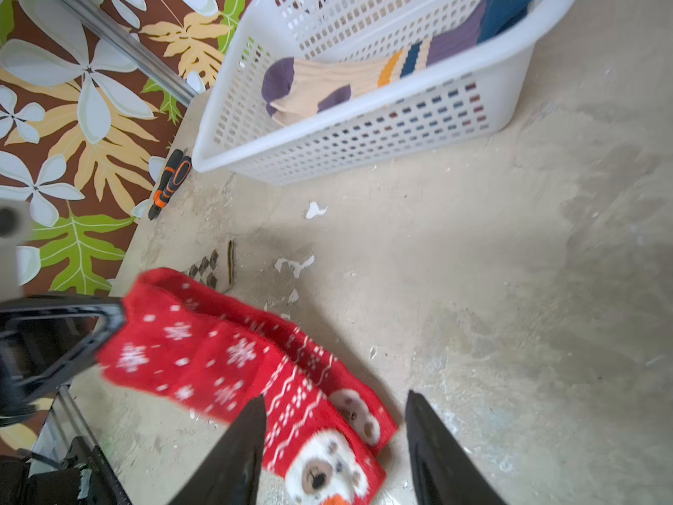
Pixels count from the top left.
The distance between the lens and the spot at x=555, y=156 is 21.0 centimeters.
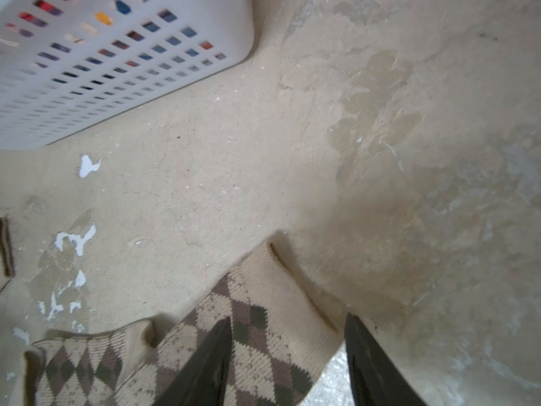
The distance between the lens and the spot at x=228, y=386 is 14.1 centimeters.
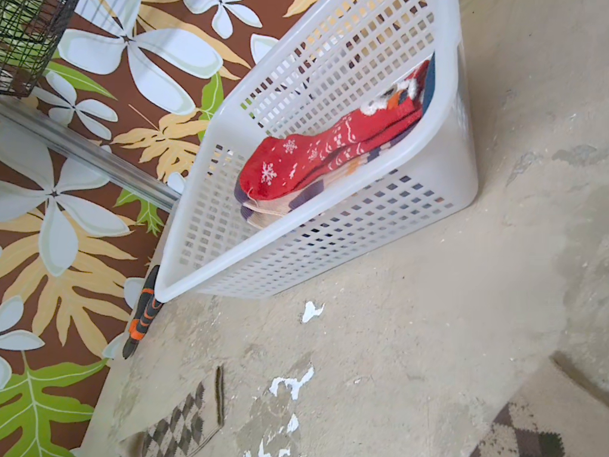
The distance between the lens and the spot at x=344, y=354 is 33.1 centimeters.
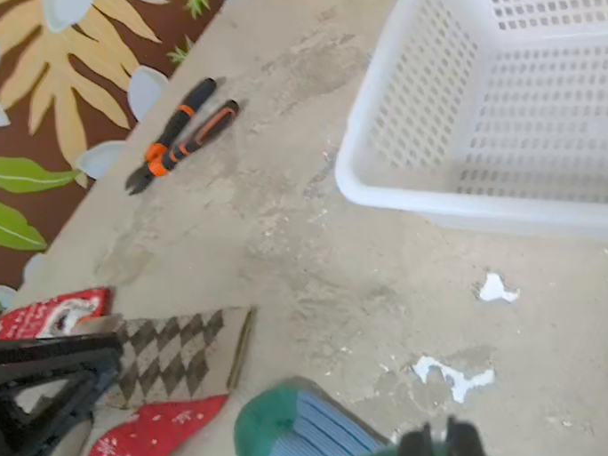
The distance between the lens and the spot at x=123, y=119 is 89.2 centimeters.
